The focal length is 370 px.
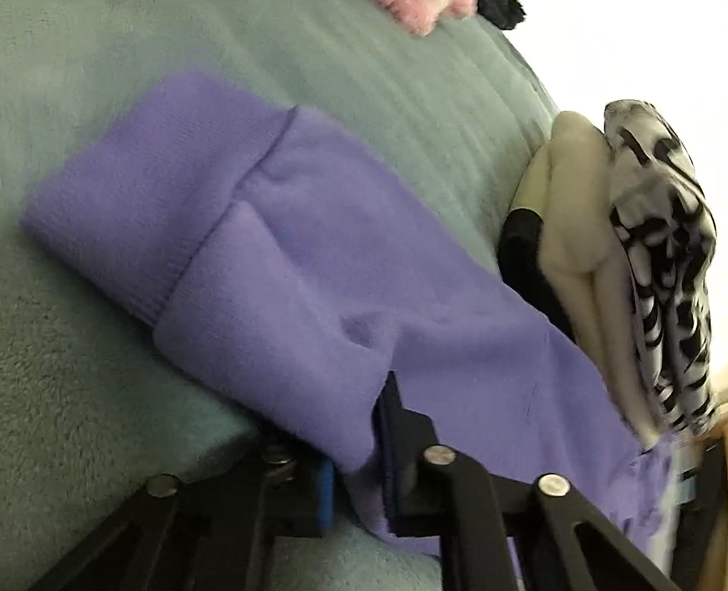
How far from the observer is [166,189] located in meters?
0.091

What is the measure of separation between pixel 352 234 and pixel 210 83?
0.079 meters

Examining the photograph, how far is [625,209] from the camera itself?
0.188 meters

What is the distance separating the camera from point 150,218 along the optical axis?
0.281 feet

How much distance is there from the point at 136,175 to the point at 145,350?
49 millimetres

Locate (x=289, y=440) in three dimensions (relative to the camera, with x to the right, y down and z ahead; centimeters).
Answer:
(-1.9, 3.7, 8.9)

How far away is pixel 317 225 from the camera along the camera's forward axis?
12.2 cm

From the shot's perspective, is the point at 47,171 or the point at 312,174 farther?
the point at 312,174

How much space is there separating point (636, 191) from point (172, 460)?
0.856 feet

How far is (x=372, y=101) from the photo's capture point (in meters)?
0.202

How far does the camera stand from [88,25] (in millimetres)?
86

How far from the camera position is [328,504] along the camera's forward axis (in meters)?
0.071

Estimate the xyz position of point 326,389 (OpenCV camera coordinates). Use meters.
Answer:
(-0.009, 0.024, 0.092)

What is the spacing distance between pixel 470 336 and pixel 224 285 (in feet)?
0.343

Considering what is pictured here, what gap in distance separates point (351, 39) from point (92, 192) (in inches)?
8.71

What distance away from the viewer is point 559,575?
0.045 metres

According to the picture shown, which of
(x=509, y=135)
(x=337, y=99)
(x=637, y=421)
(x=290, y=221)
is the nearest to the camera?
(x=290, y=221)

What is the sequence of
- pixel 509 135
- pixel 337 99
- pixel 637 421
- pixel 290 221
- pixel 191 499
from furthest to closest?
pixel 509 135 → pixel 637 421 → pixel 337 99 → pixel 290 221 → pixel 191 499

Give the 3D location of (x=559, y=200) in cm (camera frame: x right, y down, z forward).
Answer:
(14.8, -7.1, 24.6)

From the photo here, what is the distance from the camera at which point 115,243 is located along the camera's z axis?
0.079 m

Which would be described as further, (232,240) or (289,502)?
(232,240)

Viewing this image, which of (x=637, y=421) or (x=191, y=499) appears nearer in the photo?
(x=191, y=499)

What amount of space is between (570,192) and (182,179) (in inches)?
10.14
